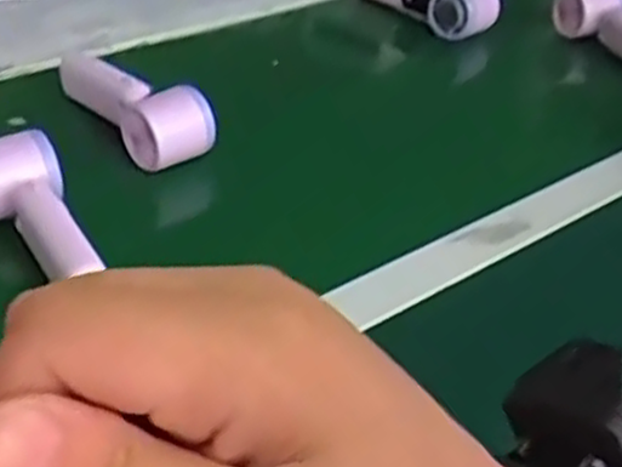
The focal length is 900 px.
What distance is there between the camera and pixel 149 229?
73.9 cm

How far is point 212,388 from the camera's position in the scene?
149 millimetres

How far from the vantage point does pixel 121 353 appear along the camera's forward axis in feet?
0.490

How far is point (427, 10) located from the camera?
1.014m

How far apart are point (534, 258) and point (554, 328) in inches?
2.11

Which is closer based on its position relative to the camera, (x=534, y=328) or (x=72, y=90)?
(x=534, y=328)

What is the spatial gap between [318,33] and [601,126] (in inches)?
16.22

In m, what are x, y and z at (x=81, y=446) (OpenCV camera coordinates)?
(-0.037, 0.035, 0.143)

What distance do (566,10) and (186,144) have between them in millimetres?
549

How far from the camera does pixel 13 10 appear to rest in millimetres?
908

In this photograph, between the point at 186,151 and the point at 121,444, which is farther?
the point at 186,151

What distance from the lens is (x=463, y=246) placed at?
26.15 inches

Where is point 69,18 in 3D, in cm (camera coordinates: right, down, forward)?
(-24.4, -21.7, 90.0)

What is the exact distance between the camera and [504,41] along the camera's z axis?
1.387m

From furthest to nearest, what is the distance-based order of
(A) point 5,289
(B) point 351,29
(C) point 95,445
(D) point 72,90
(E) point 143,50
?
(B) point 351,29, (E) point 143,50, (D) point 72,90, (A) point 5,289, (C) point 95,445

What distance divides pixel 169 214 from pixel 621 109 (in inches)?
21.48

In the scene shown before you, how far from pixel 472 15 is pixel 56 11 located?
1.451 ft

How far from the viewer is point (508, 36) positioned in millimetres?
1378

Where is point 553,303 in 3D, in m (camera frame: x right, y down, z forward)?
(0.179, 0.052, 0.675)

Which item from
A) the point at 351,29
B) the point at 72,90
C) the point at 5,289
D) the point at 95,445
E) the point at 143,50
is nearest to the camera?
the point at 95,445

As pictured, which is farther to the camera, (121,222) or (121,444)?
(121,222)

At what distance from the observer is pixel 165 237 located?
0.736 meters

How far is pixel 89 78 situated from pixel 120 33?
0.167 meters
